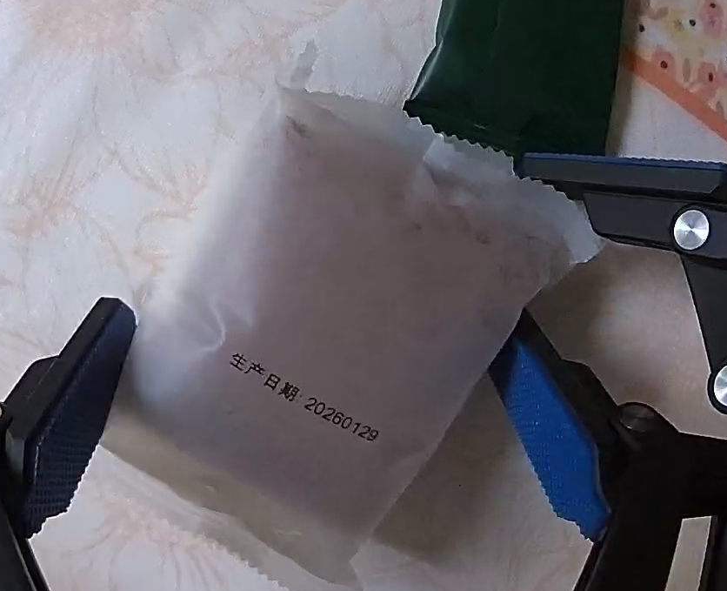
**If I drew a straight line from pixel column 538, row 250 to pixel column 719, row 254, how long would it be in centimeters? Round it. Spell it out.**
Four centimetres.

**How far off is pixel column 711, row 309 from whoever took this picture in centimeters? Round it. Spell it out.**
Nine centimetres.

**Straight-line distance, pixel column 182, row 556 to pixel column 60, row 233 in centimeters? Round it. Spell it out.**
Ten centimetres.

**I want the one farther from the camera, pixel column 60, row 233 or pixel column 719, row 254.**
Pixel column 60, row 233.

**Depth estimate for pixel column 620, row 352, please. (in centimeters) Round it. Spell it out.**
Fourteen centimetres.

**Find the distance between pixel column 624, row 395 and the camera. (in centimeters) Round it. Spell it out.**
Fourteen centimetres.

